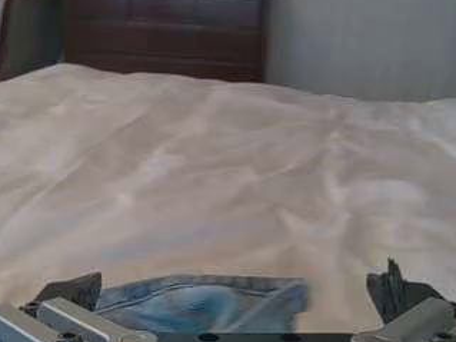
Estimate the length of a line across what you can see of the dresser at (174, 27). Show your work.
Physical span: about 114.4 cm
Opposite edges: (61, 22), (267, 32)
Span in the image = sqrt((267 - 61)^2 + (32 - 22)^2) = 206 px
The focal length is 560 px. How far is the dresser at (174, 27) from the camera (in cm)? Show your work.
Distance from the camera = focal length * physical span / span in the image = 560 * 114.4 / 206 = 311.0 cm
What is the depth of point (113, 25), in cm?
308.3
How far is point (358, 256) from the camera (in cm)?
60.3
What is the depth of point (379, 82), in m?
3.41
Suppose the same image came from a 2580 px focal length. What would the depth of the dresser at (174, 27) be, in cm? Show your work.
Distance from the camera = focal length * physical span / span in the image = 2580 * 114.4 / 206 = 1432.8 cm
